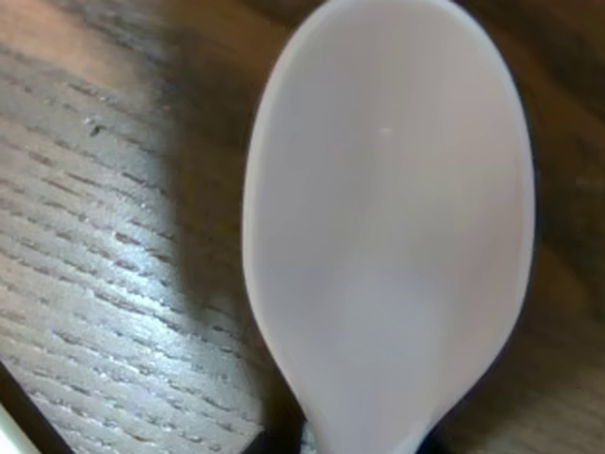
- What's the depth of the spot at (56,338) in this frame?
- The camera is separated from the spot at (56,338) by 9.2cm.
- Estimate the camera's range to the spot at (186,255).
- The depth at the spot at (186,255) is 8.4cm.
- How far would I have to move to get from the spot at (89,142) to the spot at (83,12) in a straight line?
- A straight line from the spot at (89,142) to the spot at (83,12) would be 1.5cm long.
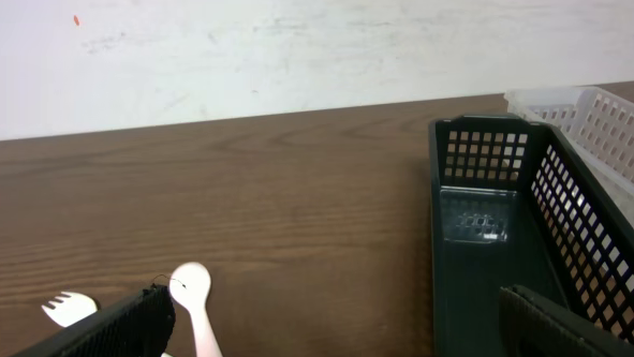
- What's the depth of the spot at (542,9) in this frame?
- The camera is separated from the spot at (542,9) by 57.6cm.
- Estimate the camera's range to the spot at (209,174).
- The depth at the spot at (209,174) is 46.1cm.
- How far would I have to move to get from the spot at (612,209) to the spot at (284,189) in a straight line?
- A straight line from the spot at (612,209) to the spot at (284,189) would be 31.4cm long.
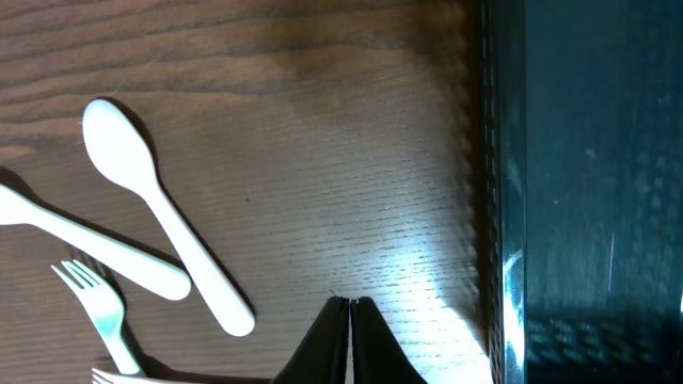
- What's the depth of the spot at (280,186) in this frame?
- The camera is separated from the spot at (280,186) by 19.4cm.
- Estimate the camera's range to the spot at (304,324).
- The depth at the spot at (304,324) is 7.4cm.
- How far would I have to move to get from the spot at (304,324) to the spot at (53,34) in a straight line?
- A straight line from the spot at (304,324) to the spot at (53,34) would be 21.4cm long.
